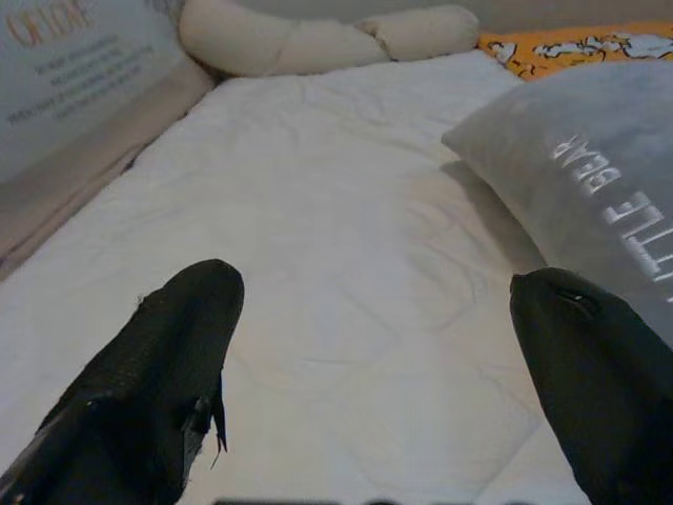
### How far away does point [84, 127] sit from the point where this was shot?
It's about 66.4 cm away.

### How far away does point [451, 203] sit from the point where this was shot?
It's about 49.5 cm away.

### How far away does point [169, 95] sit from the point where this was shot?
It's about 89.3 cm away.

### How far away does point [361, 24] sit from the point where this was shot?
It's about 108.1 cm away.

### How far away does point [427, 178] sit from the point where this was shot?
It's about 54.9 cm away.

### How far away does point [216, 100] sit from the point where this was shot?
It's about 93.6 cm away.

